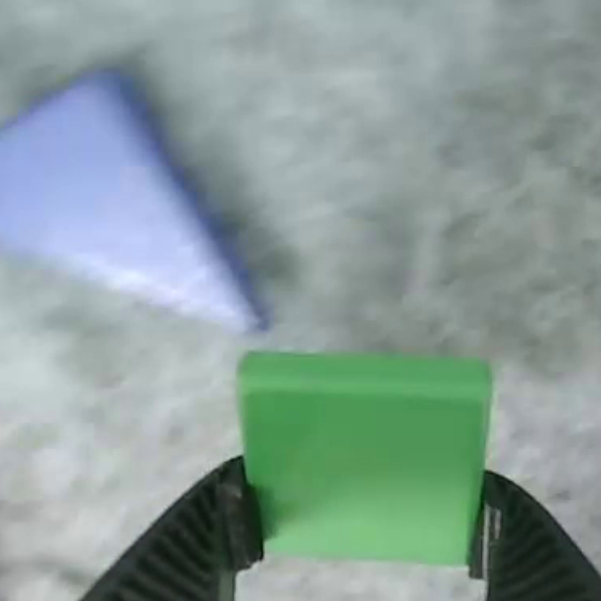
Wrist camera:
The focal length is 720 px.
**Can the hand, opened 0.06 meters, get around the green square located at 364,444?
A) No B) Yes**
B

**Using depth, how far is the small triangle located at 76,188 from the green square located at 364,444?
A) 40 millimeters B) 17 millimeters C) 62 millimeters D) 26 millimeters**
C

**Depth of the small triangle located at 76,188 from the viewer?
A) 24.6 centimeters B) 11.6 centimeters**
B

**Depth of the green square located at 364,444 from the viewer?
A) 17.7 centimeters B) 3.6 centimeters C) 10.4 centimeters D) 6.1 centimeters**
C

